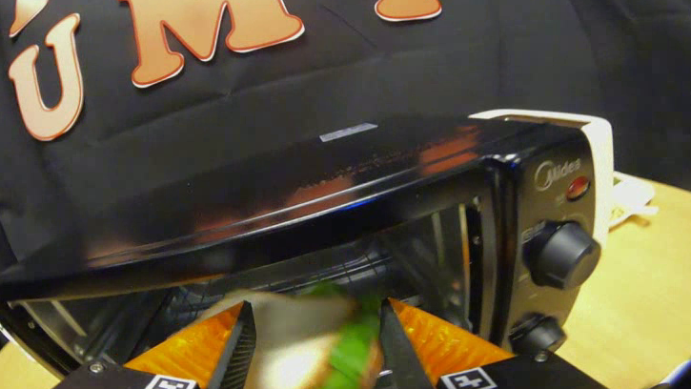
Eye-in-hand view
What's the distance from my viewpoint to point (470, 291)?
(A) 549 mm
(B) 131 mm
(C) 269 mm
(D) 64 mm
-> B
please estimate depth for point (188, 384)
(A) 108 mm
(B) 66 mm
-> B
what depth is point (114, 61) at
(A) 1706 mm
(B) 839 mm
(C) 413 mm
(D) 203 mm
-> C
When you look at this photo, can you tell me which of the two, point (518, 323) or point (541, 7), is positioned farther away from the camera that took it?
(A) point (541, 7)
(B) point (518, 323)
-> A
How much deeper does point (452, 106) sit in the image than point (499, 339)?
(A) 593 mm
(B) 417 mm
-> B
